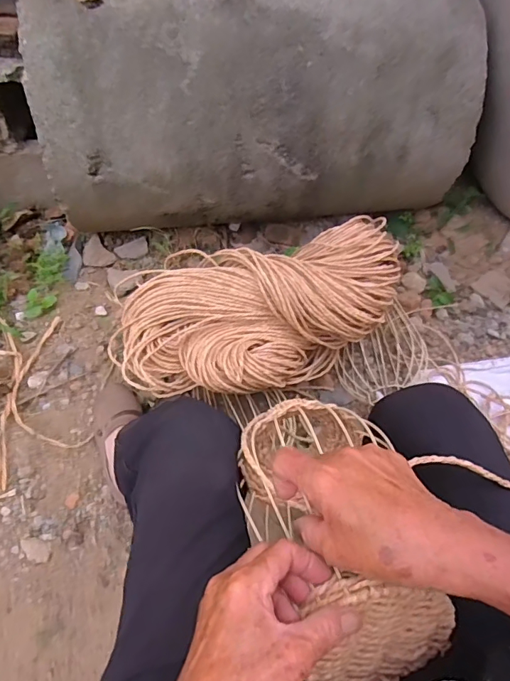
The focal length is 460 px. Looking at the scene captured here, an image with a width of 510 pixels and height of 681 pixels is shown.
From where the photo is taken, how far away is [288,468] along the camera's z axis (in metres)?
0.325

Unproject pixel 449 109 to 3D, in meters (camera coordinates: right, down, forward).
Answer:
(0.393, -0.464, 0.930)

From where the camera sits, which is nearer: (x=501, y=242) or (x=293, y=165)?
(x=293, y=165)

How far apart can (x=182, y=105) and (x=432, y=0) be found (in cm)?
53.3

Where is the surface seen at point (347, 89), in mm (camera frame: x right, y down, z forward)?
(178, -480, 884)

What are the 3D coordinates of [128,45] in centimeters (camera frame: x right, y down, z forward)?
(-22.2, -51.9, 81.2)

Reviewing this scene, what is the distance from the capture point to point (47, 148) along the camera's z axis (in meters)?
0.848

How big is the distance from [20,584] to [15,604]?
2.8 centimetres

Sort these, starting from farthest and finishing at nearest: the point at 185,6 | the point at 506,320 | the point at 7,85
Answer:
the point at 506,320, the point at 7,85, the point at 185,6

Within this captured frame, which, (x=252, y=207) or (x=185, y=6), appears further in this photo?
(x=252, y=207)

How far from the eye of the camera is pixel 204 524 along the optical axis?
0.360 m

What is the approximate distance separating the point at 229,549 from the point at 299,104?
2.638ft

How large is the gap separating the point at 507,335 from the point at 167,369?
83.5cm

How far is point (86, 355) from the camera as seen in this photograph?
3.250ft

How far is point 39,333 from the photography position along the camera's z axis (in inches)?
40.59

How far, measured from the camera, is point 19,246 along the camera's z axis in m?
1.139

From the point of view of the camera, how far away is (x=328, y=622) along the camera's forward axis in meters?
0.284

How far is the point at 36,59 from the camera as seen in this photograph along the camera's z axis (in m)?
0.791

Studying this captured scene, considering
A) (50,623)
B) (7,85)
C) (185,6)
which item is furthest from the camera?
(7,85)

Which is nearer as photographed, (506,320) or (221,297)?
(221,297)

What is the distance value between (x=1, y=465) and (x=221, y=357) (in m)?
0.459

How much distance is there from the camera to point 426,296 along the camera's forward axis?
1128 millimetres

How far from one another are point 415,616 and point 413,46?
3.110ft
